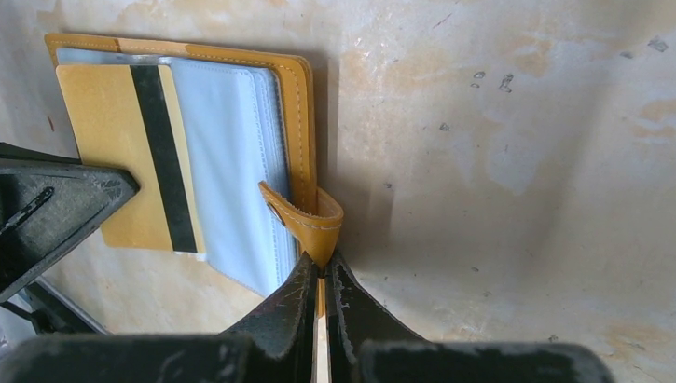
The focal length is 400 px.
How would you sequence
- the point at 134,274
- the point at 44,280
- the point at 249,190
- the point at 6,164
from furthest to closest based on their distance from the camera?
1. the point at 44,280
2. the point at 134,274
3. the point at 6,164
4. the point at 249,190

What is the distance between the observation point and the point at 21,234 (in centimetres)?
17.7

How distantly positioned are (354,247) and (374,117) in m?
0.05

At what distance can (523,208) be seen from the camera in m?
0.10

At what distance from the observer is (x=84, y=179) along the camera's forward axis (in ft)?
0.57

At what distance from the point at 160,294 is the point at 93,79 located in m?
0.14

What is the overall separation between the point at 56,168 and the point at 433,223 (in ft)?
0.53

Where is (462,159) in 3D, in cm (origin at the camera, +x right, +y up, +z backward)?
(3.4, 0.9, -11.0)

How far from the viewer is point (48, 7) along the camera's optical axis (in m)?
0.20

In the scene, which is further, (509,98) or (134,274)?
(134,274)

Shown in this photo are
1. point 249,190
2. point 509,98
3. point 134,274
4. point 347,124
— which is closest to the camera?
point 509,98

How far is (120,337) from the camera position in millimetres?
33

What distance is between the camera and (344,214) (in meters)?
0.14

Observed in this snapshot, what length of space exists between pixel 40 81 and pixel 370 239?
22.0 cm

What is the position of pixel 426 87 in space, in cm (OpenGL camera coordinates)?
(2.3, 2.8, -10.8)

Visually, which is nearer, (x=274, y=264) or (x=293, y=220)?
(x=293, y=220)

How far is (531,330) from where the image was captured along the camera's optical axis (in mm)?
117

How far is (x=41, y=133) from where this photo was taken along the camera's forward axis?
0.843 feet

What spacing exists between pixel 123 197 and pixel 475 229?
150 mm

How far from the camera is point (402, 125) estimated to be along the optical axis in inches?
4.54

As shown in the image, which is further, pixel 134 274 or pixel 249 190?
pixel 134 274

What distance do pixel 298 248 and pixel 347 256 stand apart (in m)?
0.02

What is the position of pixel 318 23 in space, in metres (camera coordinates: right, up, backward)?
(-0.006, 0.049, -0.118)
